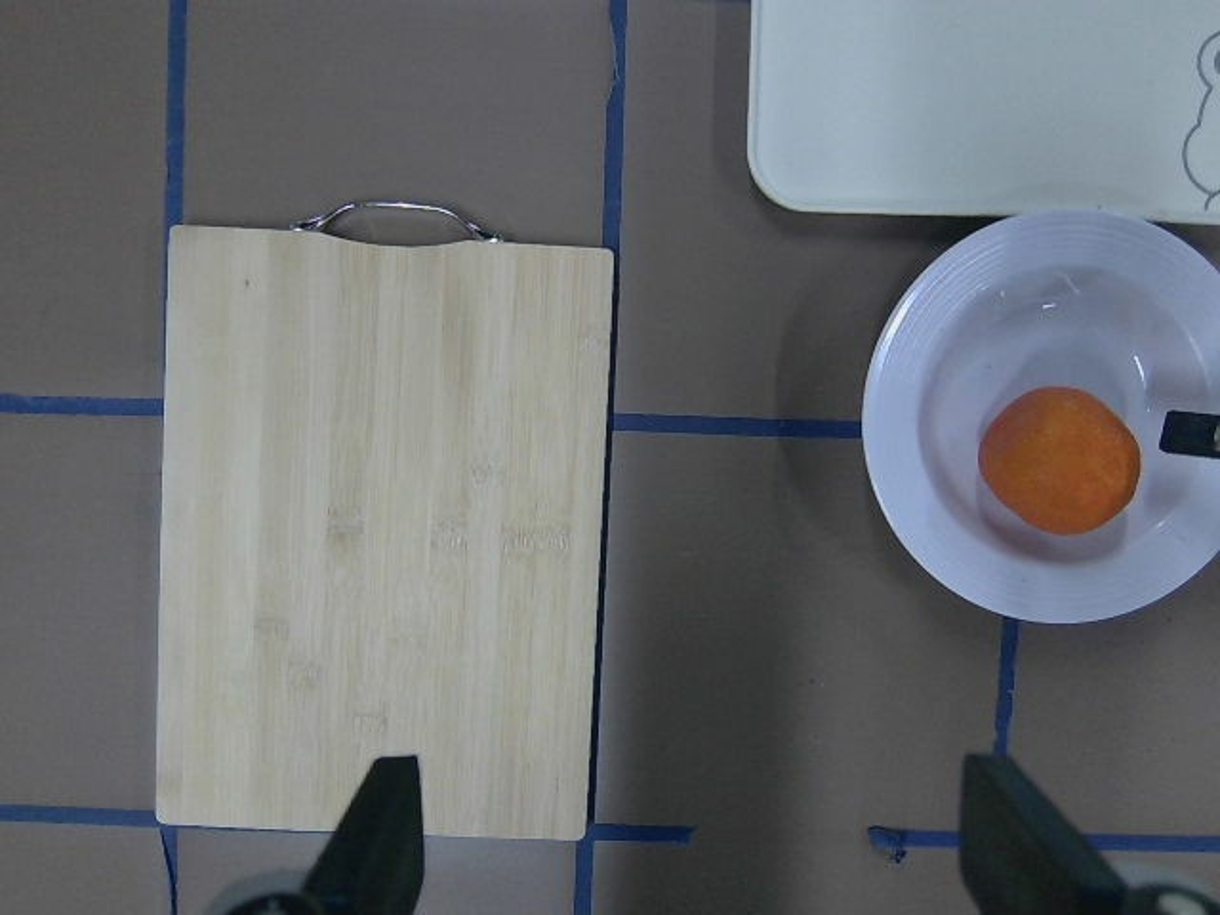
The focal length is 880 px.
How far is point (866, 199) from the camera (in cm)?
49.2
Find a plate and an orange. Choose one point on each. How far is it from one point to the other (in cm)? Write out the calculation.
Plate: pixel (1091, 300), depth ≈ 48.7 cm
Orange: pixel (1057, 452), depth ≈ 45.1 cm
Gap across the image ≈ 9.2 cm
Depth gap = 48.7 − 45.1 = 3.6 cm
Total distance = √(gap across the image² + depth gap²) = √(9.2² + 3.6²) = 9.9 cm
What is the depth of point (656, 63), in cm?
48.7
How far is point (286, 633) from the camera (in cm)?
48.9
